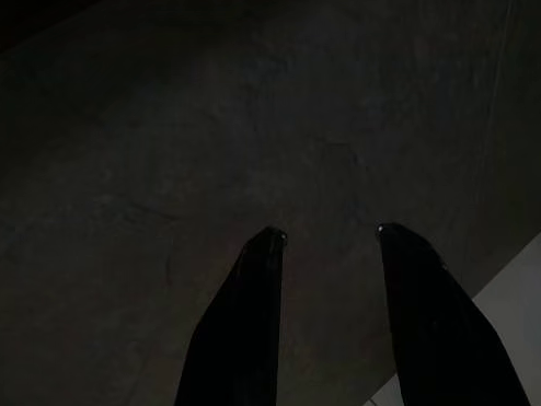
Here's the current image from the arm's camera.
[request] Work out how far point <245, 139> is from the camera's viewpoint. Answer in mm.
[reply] The depth is 237 mm.
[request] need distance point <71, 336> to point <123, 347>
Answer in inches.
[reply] 1.5 in or so.
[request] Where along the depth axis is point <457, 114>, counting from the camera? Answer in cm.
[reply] Roughly 35.6 cm from the viewpoint.
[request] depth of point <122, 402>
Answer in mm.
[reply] Maybe 309 mm.
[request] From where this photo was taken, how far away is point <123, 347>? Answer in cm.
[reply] The depth is 27.7 cm.
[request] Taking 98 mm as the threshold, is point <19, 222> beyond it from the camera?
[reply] yes
